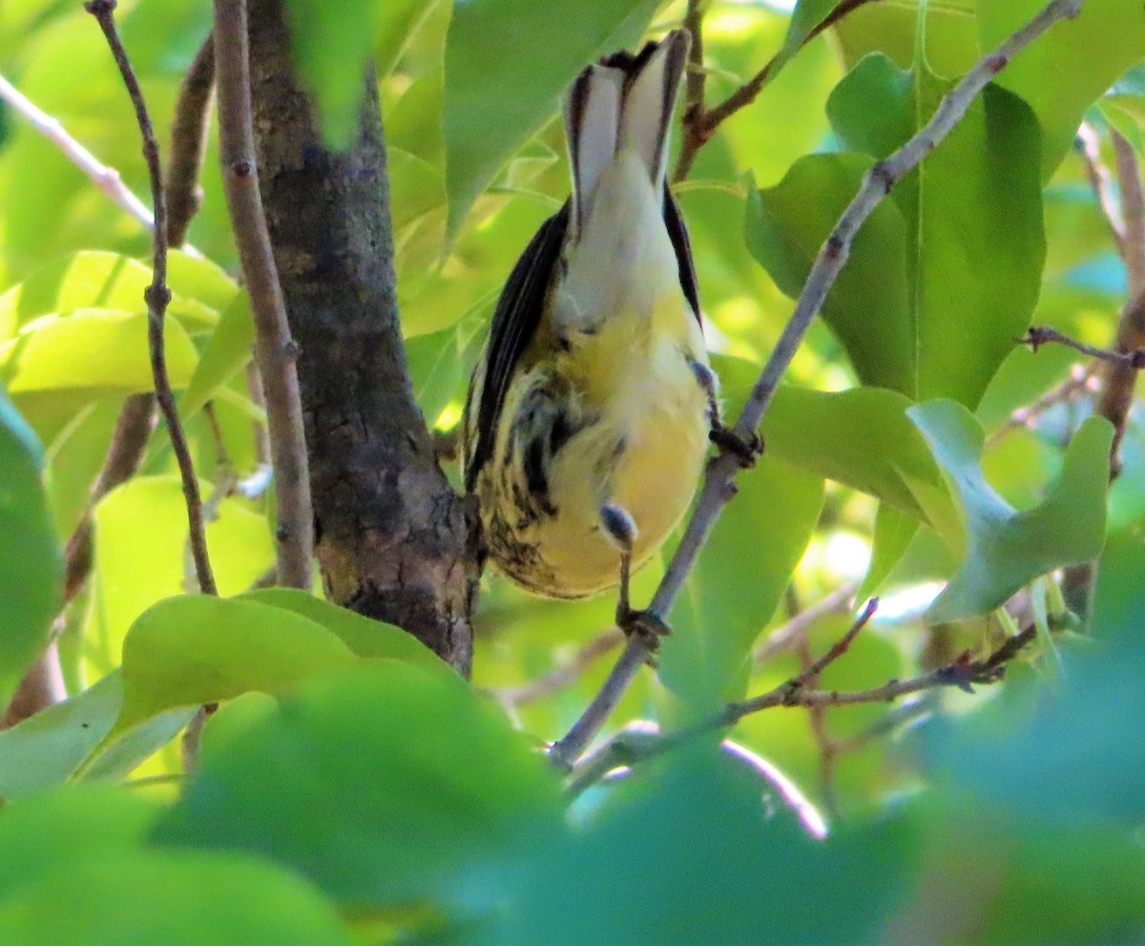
the thin branch near (796, 698) range from camera (centimeters) = 38
point-to-point distance the thin branch near (796, 698)–the spot at (681, 52) (centimeters) = 11
distance the spot at (231, 344) to the spot at (364, 473) (centimeters) = 3
measured depth of the spot at (364, 473) (centimeters) = 38
sensor-to-spot at (681, 52) distance (centimeters) = 40
the spot at (231, 344) depth from viewpoint (centimeters) = 39
